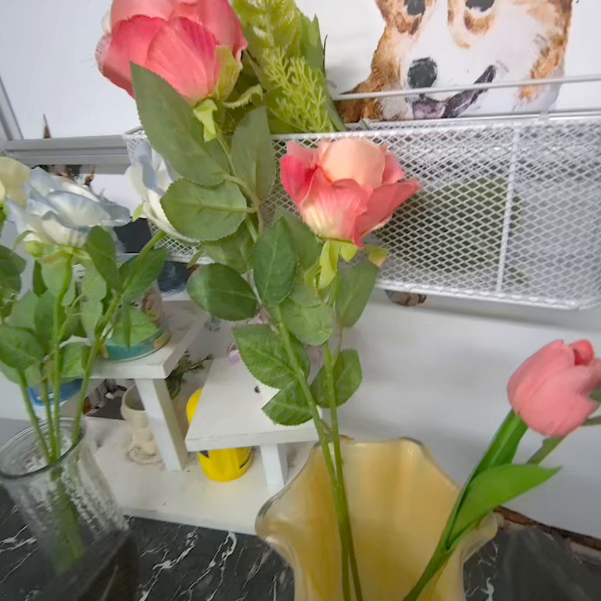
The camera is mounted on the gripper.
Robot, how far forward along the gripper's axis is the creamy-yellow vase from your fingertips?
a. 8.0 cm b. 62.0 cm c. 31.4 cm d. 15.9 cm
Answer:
d
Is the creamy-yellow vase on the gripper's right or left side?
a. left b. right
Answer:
b
